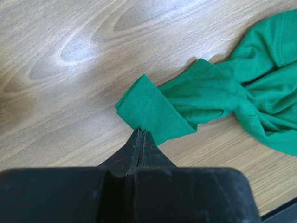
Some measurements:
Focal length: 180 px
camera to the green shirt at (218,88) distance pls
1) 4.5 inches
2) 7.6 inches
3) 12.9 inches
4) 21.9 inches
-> 2
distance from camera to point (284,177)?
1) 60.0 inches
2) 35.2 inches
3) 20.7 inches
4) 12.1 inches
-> 4
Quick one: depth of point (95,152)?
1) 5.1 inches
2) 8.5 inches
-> 2
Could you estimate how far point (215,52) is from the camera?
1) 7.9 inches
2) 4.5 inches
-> 1
